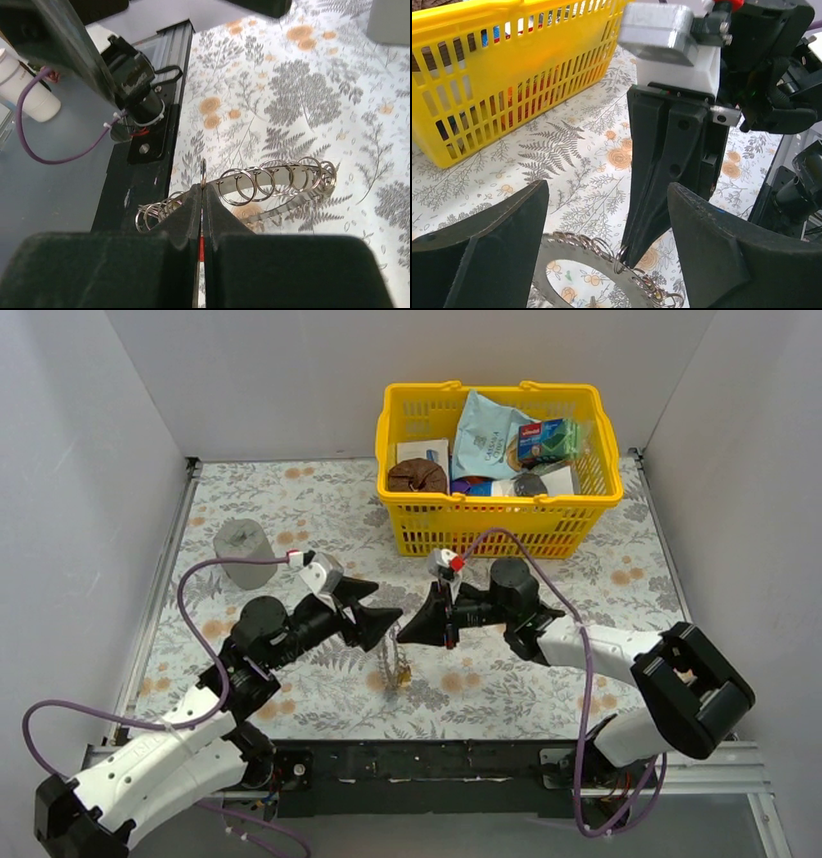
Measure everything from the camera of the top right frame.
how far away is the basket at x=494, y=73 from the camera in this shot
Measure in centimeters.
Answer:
34.2 cm, roughly.
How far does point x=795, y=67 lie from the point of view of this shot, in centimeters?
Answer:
I'd estimate 26.2 cm.
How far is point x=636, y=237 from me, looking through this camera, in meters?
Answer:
I'd estimate 0.203 m.
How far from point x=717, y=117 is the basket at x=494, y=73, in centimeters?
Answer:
Close to 27.9 cm.
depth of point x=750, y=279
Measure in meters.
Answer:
I'd say 0.063 m.
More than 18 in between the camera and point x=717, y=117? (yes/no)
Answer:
no
